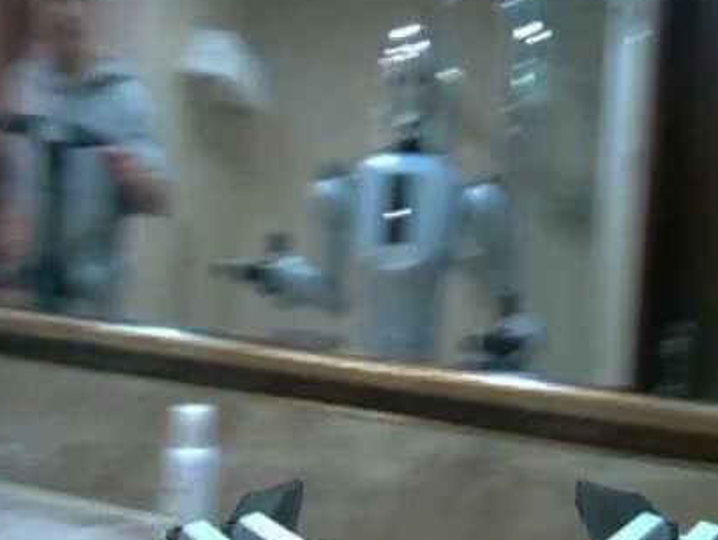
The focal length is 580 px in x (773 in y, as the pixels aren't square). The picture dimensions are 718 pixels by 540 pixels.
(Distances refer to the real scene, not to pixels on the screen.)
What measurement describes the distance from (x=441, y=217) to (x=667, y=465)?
92.5 centimetres

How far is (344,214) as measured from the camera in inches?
60.00

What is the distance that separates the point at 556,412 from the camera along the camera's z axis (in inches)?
23.95

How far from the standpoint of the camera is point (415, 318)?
145.5 centimetres

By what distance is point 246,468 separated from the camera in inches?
27.67

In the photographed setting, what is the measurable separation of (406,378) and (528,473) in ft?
0.517

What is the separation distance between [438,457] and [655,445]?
0.776 ft

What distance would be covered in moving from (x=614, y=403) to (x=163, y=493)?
1.764ft

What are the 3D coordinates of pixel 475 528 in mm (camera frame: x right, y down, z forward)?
(132, 219, 634)

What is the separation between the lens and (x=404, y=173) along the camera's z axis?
1483 mm

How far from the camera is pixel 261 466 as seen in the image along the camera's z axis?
0.697 metres

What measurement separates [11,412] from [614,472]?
0.751 meters

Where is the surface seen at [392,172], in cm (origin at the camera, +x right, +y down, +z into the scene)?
(8.8, -18.6, 147.8)

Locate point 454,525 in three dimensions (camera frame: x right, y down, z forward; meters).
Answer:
(0.109, 0.217, 0.640)

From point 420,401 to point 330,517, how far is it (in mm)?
151

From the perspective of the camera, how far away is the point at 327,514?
0.676 metres

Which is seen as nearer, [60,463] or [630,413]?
[630,413]

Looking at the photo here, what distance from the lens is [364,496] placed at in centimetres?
66.6

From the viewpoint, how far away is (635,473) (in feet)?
1.950
